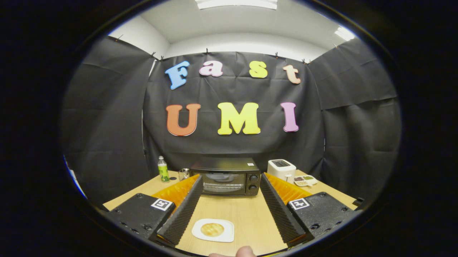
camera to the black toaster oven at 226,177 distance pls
45.3 centimeters.
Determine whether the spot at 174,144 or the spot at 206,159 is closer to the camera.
The spot at 206,159.
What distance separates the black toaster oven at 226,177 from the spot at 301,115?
91.7 centimeters.
